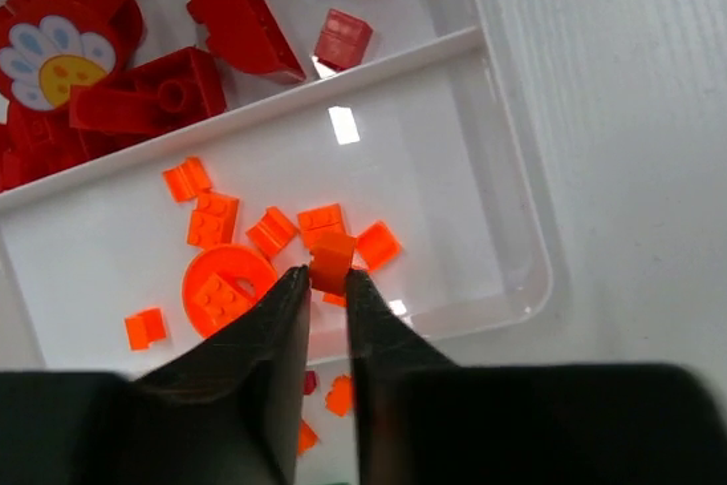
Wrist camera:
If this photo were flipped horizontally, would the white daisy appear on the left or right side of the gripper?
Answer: right
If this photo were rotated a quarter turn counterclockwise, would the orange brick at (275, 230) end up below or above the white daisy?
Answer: above
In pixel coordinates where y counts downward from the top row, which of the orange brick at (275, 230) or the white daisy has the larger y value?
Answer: the orange brick
